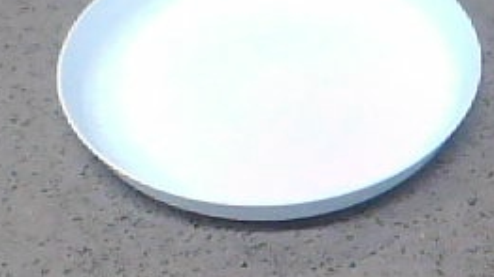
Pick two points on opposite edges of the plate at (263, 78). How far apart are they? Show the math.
Real size ≈ 18.0 cm
Edges: (59, 78), (479, 78)
Size in the image = 479 − 59 = 420 px
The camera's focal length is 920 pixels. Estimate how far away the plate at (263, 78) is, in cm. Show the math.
Distance = focal length × real size ÷ size in the image = 920 × 18.0 ÷ 420 = 39.4 cm
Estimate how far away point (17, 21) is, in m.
0.458
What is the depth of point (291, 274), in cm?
34.6
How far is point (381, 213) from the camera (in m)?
0.367
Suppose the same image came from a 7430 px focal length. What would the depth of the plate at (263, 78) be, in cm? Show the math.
Distance = focal length × real size ÷ size in the image = 7430 × 18.0 ÷ 420 = 318.4 cm
